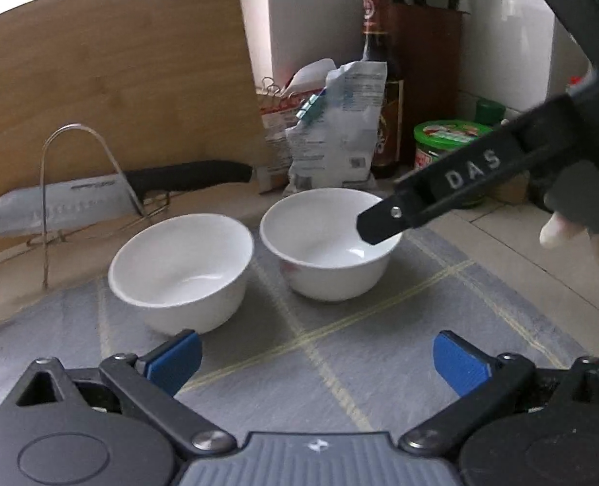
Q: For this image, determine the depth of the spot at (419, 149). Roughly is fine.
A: The depth is 39 centimeters.
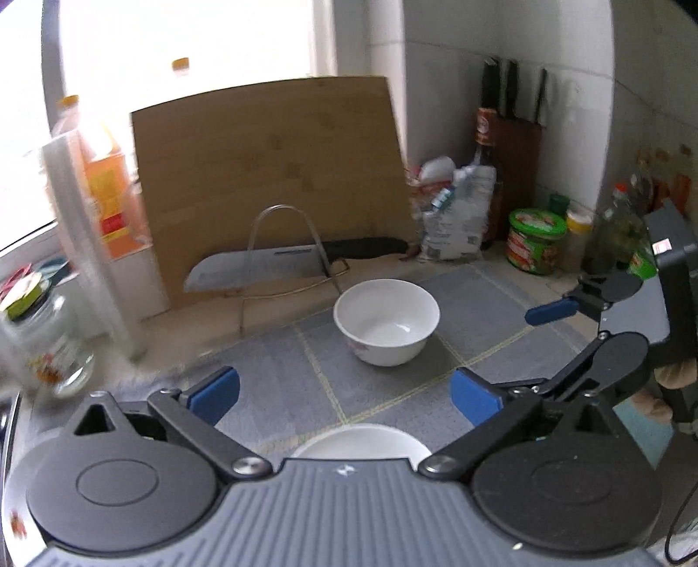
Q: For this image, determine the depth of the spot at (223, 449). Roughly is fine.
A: The depth is 6 centimeters.
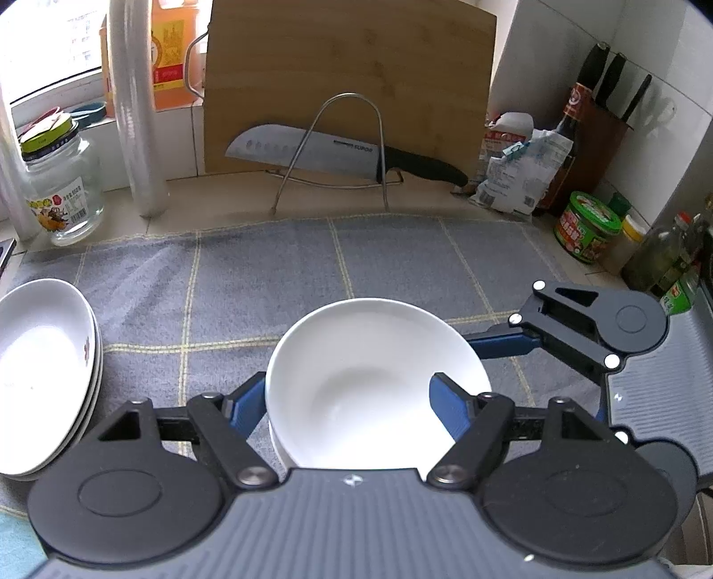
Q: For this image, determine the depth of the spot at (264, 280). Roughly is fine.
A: The depth is 31 centimeters.
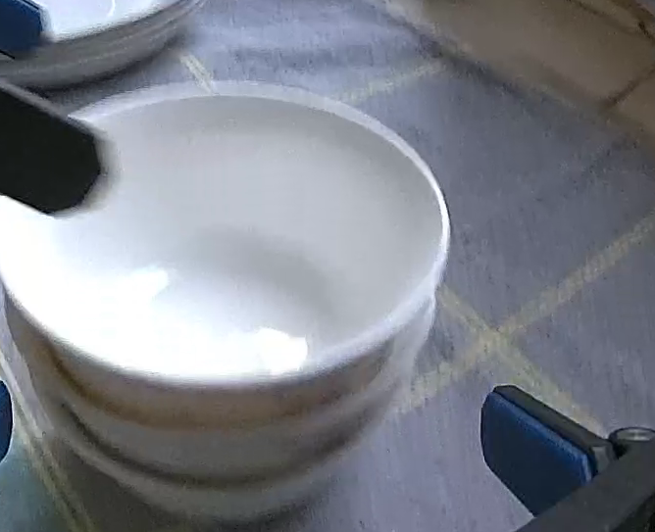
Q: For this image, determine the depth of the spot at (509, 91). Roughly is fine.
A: The depth is 38 centimeters.
